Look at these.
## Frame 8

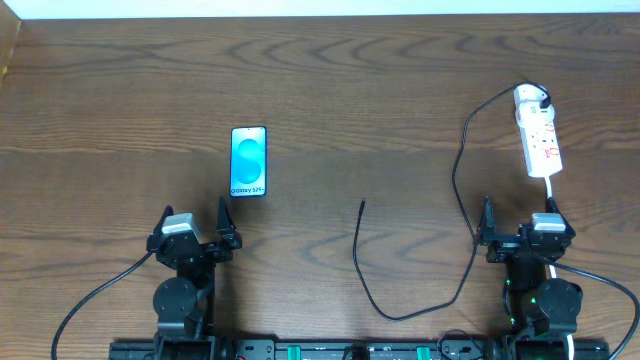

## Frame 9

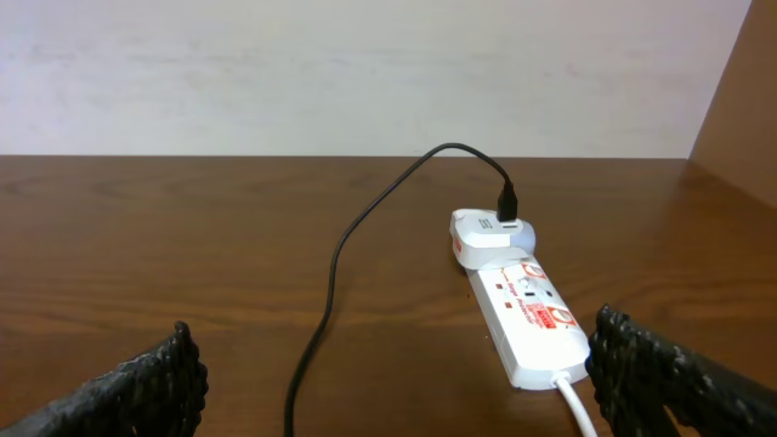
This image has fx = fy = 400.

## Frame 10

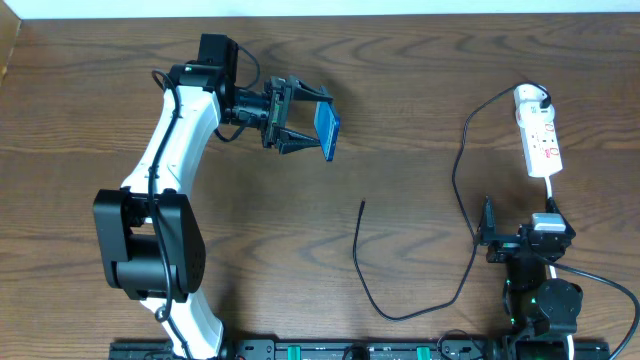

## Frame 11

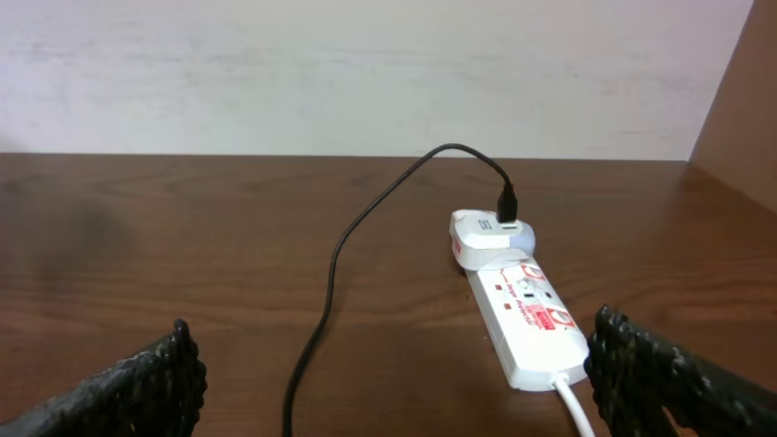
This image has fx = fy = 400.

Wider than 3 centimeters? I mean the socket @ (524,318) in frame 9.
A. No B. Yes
B
